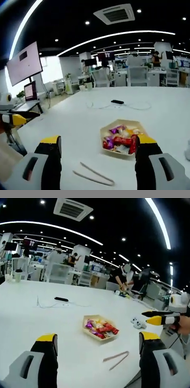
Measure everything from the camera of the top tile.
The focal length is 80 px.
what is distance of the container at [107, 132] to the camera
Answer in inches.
14.5 inches.
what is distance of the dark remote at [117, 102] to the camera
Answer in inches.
25.9 inches.
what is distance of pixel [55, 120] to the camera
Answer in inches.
22.4 inches.
